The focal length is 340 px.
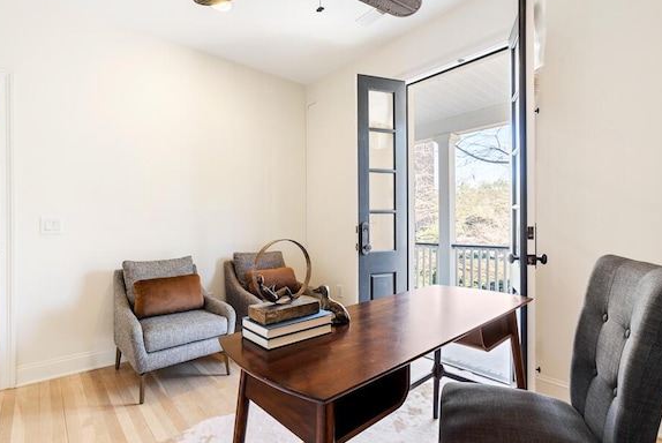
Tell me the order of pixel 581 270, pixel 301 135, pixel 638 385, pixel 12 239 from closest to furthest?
pixel 638 385, pixel 581 270, pixel 12 239, pixel 301 135

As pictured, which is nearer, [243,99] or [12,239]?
[12,239]

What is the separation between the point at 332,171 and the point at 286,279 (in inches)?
51.6

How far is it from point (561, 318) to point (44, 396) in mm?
3447

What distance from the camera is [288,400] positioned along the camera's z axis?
1.00 metres

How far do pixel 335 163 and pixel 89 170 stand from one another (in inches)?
87.7

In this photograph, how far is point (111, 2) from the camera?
8.75ft

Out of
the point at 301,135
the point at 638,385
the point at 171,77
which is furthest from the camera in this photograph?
the point at 301,135

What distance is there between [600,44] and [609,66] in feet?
0.48

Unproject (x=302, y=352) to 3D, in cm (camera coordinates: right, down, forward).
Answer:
(-9, 42, 108)

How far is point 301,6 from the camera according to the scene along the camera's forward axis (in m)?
2.69

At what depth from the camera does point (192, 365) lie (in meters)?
2.88

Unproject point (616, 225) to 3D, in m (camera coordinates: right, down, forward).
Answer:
(1.63, 0.02, 1.93)

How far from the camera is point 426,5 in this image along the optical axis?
2654 millimetres

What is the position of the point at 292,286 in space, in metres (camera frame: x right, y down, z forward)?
(-0.36, 0.61, 3.20)

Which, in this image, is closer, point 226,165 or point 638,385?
point 638,385

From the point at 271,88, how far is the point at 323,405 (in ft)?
12.2

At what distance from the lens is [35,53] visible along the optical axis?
102 inches

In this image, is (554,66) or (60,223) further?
(60,223)

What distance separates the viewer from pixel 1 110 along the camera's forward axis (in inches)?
97.3

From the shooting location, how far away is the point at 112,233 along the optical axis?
2898 millimetres

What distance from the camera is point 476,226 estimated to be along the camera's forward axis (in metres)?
5.00

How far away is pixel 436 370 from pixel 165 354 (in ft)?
5.87
